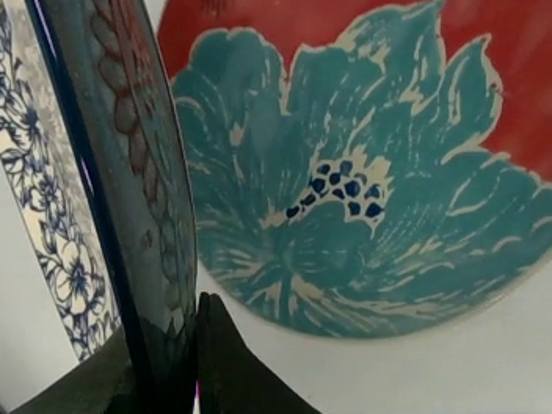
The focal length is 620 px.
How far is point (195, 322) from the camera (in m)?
0.12
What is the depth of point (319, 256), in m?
0.26
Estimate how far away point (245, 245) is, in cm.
28.4
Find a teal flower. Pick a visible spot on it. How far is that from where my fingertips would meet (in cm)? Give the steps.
Where the fingertips would meet: at (182, 307), depth ≈ 14.9 cm
Teal flower: at (359, 215), depth ≈ 24.6 cm
Forward = object depth - fingertip depth = 24.6 - 14.9 = 9.7 cm
Right of the fingertips ≈ 6.7 cm
Down from the fingertips ≈ -2.4 cm
Straight-line distance = √(forward² + right² + down²) = √(9.7² + 6.7² + (-2.4)²) = 12.0 cm
